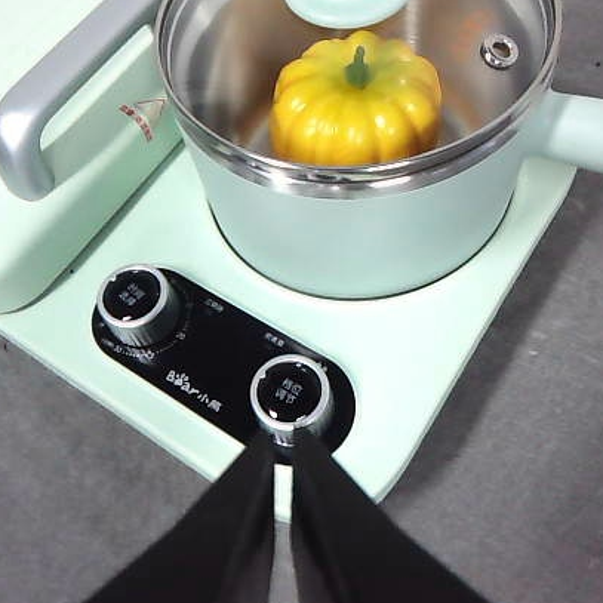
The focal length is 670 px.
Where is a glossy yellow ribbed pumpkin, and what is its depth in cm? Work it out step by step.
Location: (359, 101)
Edge pixels: (274, 98), (440, 98)
Span in the image = 440 - 274 = 166 px
Real span ≈ 7.4 cm
Depth = focal length × real span / span in the image = 670 × 7.4 / 166 = 29.9 cm
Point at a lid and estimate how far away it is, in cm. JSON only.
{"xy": [480, 12], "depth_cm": 27.1}
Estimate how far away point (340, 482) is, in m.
0.098
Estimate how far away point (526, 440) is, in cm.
32.0
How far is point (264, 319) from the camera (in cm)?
30.7
